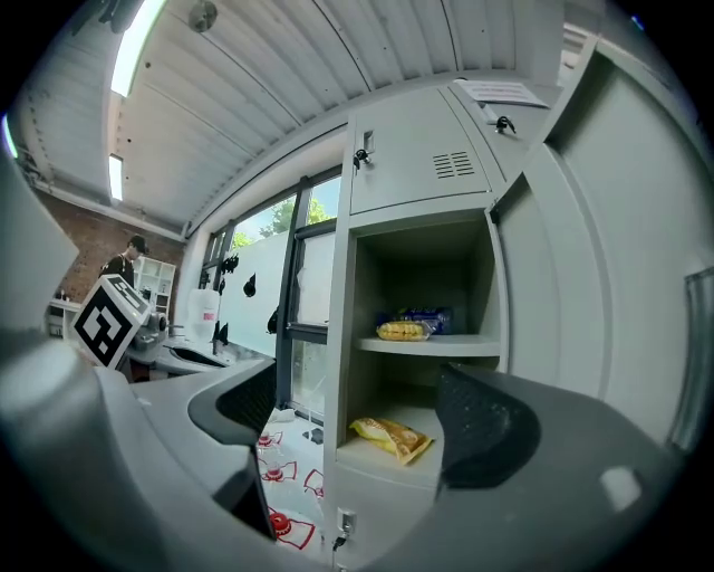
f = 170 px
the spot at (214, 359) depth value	172 mm
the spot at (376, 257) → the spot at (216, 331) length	2655 mm
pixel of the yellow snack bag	(392, 438)
